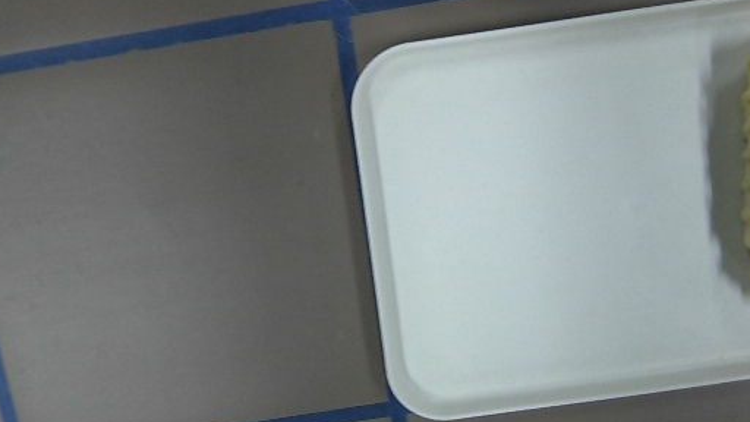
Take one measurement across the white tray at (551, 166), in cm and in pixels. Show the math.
Real size ≈ 22.5 cm
Edges: (581, 19), (632, 392)
Size in pixels = sqrt((632 - 581)^2 + (392 - 19)^2) = 376 px
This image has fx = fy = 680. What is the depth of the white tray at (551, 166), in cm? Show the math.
Distance = focal length * real size / size in pixels = 680 * 22.5 / 376 = 40.7 cm
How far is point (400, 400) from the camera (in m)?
0.406
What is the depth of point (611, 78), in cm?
37.9
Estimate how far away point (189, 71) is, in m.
0.378
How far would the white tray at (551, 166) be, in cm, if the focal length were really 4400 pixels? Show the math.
Distance = focal length * real size / size in pixels = 4400 * 22.5 / 376 = 263.3 cm
